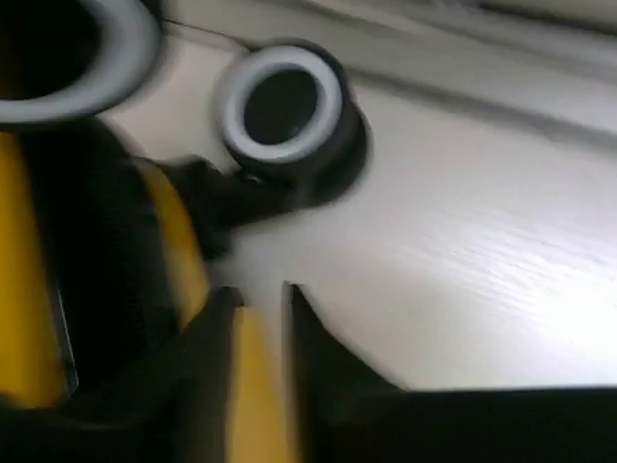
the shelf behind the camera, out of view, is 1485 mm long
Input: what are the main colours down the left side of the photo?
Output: mostly yellow and black
Input: Depth comparison between the spot at pixel (153, 223) and the wheels at pixel (284, 108): which is farther?
Output: The wheels at pixel (284, 108).
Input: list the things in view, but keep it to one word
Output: rings
Input: whether the spot at pixel (321, 338) is farther from the viewer than the spot at pixel (404, 306)
(Y/N)
Output: N.
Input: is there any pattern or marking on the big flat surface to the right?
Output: it looks plain and smooth, with a bright patch of glare near the right edge.
Input: Looking at this photo, what's the depth of the spot at pixel (25, 161)? Use mm. A rough figure will do. Say it as you would aloud.
Output: One hundred sixty-two millimetres.
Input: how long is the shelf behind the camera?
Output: the shelf is 1485 mm long.
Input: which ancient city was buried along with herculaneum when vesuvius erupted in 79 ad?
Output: pompeii
